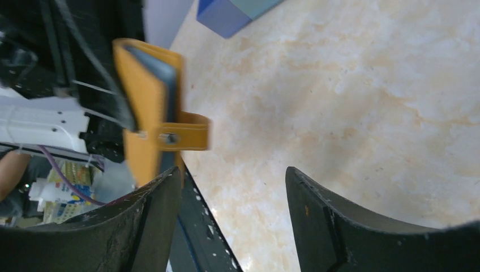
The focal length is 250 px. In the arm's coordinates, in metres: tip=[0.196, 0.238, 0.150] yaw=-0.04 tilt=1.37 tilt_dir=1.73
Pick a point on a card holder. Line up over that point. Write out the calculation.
Card holder: pixel (141, 108)
Going straight down, the gripper lands at: (336, 201)
Offset right in the picture: about -0.045 m
Offset up in the picture: about 0.044 m
Picture right, in the arm's axes = (cos(yaw), sin(yaw)) = (cos(-0.04), sin(-0.04)) = (0.999, -0.040)
Picture up, in the arm's axes = (-sin(yaw), cos(yaw)) = (0.040, 0.999)
Move = offset right * picture right + offset up * picture up = -0.045 * (0.999, -0.040) + 0.044 * (0.040, 0.999) = (-0.043, 0.046) m
New position = tip + move = (0.196, 0.238) + (-0.043, 0.046) = (0.153, 0.284) m
Distance to move = sqrt((-0.043)^2 + 0.046^2) = 0.063 m
Already lined up (within 0.02 m)? 0.063 >= 0.02, so no
